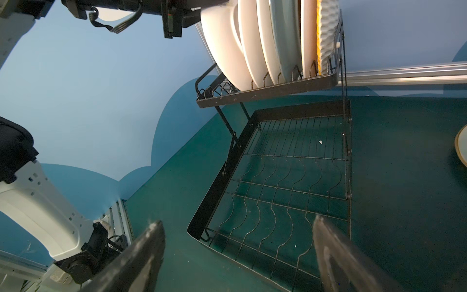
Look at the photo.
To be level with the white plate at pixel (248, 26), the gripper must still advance 19.4 centimeters.
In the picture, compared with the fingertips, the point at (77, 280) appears lower.
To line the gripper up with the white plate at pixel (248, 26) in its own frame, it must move 10.8 centimeters up.
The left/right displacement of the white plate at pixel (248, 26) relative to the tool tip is 2.2 centimeters right.
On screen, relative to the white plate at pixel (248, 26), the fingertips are lower.
